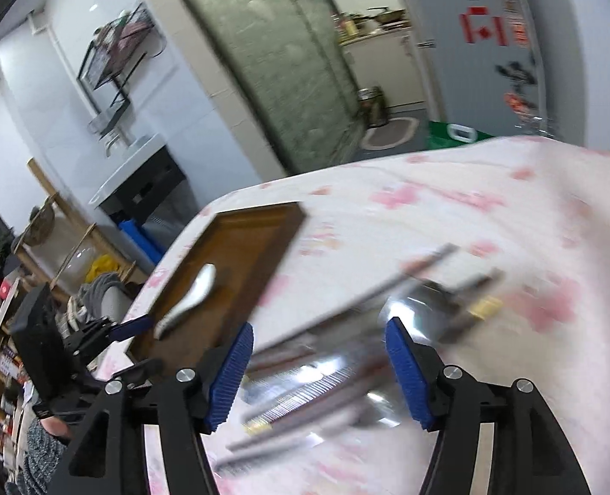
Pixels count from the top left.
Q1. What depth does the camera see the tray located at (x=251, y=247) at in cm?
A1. Roughly 34.6 cm from the viewpoint.

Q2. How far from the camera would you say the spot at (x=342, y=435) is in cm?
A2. I'd estimate 14.8 cm.

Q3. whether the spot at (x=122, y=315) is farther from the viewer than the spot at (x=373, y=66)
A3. No

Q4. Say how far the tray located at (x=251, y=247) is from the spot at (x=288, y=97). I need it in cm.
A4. Roughly 111.3 cm in a straight line.

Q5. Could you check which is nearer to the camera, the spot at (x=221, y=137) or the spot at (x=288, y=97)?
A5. The spot at (x=221, y=137), it seems.

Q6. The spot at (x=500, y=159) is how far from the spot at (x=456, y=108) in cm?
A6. Roughly 60.2 cm in a straight line.

